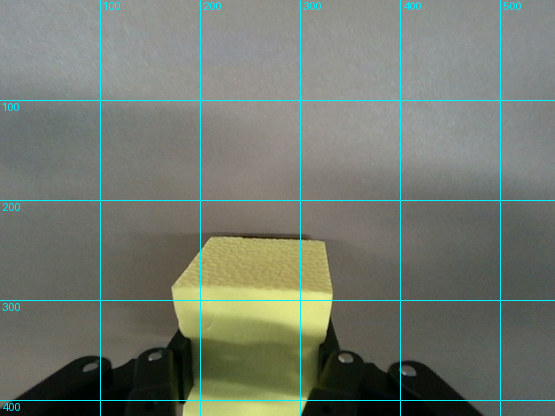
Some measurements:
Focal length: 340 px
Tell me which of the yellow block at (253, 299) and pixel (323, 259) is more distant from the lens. Pixel (323, 259)
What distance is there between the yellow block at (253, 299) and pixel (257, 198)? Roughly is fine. 7 cm
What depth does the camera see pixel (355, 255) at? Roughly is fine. 19 cm
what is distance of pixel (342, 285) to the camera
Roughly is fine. 20 cm
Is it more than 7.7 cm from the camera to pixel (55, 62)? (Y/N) Y
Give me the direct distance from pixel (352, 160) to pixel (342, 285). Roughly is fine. 7 cm
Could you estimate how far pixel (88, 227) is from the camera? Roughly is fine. 18 cm
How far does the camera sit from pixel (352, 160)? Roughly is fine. 18 cm
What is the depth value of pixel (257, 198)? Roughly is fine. 18 cm
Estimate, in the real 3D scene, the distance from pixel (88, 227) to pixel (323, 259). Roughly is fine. 13 cm
